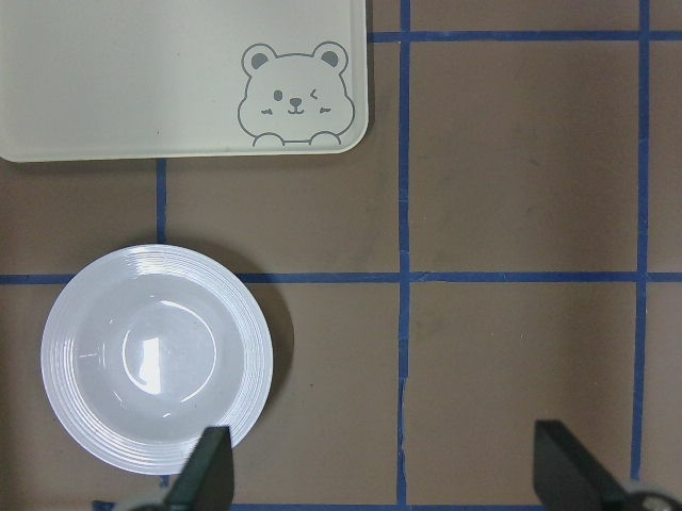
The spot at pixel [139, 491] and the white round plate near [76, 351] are 163 mm apart.
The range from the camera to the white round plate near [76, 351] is 482 mm.
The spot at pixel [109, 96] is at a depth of 493 mm.
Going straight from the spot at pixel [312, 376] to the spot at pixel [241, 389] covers 72 mm.
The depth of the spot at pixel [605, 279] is 498 mm.
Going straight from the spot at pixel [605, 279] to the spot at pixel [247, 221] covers 365 mm.
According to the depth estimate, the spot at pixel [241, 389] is 483 mm from the camera.
